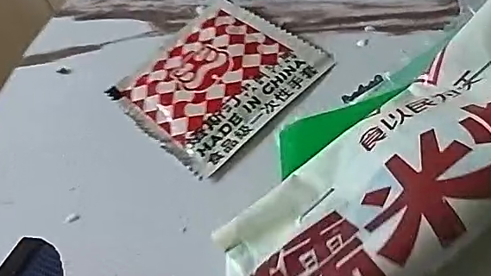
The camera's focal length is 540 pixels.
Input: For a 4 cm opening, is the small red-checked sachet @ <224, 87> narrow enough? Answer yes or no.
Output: no
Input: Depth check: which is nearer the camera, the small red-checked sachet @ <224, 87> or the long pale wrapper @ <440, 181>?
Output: long pale wrapper
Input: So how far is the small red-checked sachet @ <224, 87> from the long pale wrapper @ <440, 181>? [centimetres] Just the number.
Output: 9.9
